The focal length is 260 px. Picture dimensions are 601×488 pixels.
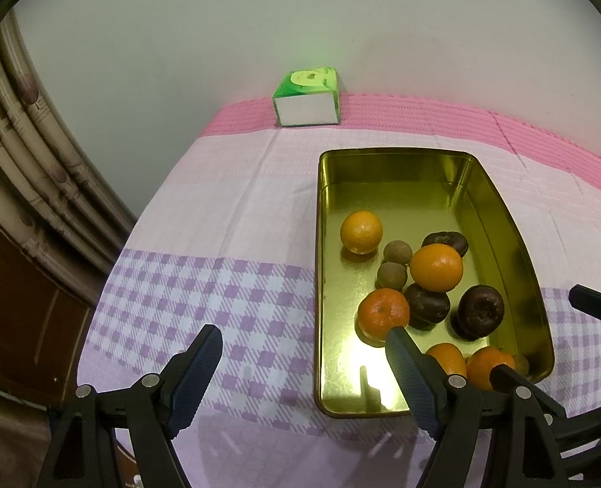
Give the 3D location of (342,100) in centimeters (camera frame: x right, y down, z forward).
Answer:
(7.7, -26.6, 41.5)

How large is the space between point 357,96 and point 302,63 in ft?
0.394

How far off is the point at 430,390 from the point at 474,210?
23.7 cm

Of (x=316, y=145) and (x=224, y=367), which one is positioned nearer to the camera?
(x=224, y=367)

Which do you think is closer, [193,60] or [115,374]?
[115,374]

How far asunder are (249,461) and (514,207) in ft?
1.224

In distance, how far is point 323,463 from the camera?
13.0 centimetres

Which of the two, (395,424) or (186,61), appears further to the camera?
(186,61)

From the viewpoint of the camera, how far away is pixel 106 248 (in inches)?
32.02

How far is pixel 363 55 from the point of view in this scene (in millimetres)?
353

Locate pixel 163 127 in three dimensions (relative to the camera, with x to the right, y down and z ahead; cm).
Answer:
(-35.4, -30.8, 55.0)

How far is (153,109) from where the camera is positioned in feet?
1.647

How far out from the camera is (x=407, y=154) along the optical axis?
0.774 feet

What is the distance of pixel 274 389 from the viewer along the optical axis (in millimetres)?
167

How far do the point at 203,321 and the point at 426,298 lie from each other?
0.183 meters

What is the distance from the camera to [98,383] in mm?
178

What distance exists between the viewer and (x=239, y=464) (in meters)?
0.134

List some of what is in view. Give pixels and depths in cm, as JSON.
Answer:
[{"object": "gold metal tray", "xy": [389, 173], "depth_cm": 25.8}]
